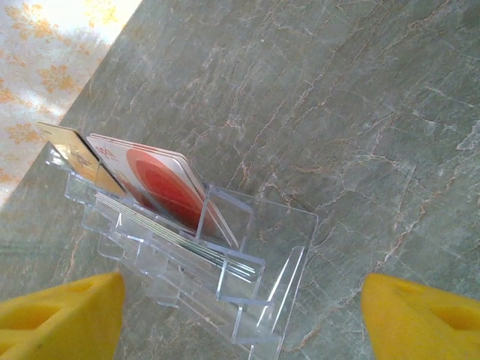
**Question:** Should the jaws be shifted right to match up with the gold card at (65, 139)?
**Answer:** no

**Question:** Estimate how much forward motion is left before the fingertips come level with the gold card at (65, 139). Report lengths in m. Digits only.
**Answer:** 0.115

